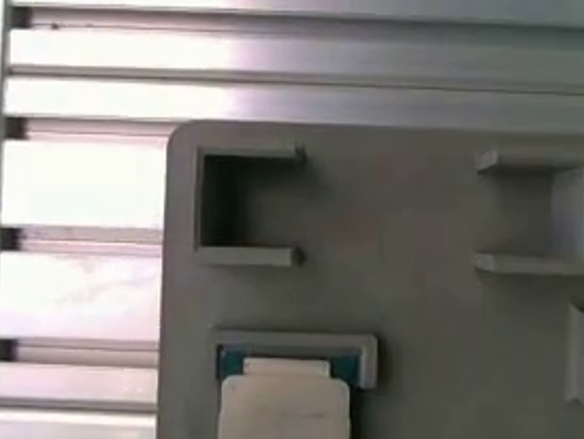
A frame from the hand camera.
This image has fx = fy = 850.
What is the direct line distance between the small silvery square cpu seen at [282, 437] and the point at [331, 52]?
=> 13.5 cm
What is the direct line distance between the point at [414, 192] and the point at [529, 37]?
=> 7.1 cm
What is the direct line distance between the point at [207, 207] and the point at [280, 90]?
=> 5.9 cm
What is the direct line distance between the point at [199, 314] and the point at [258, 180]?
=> 5.1 cm
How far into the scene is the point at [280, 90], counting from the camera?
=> 30.4 cm
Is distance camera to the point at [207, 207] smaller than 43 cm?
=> yes
